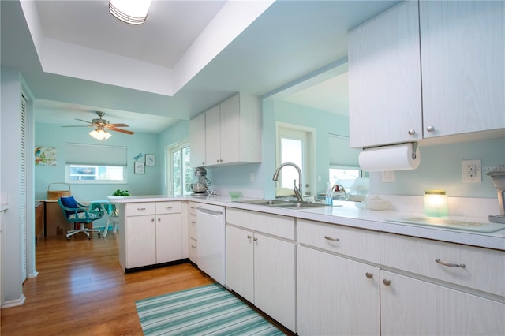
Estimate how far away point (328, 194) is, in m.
2.121
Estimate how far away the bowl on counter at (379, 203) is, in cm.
162.1
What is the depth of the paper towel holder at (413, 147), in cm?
140.8
